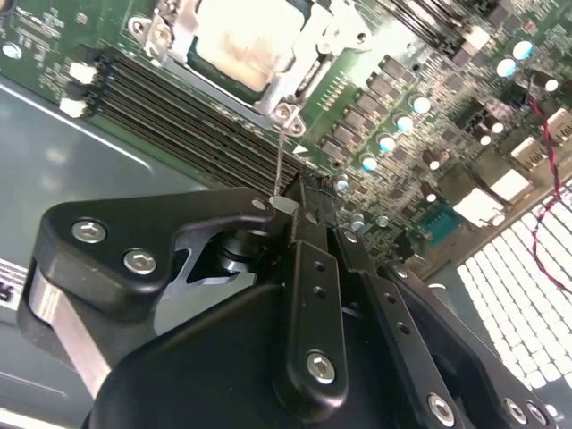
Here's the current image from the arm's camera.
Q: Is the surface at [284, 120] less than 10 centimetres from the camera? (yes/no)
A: No
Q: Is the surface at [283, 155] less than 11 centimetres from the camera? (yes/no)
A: No
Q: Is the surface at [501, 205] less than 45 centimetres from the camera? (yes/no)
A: Yes
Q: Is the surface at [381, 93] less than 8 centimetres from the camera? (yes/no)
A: No
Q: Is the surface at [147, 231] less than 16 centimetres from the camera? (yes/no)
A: Yes
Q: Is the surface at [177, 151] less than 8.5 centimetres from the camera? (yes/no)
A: No
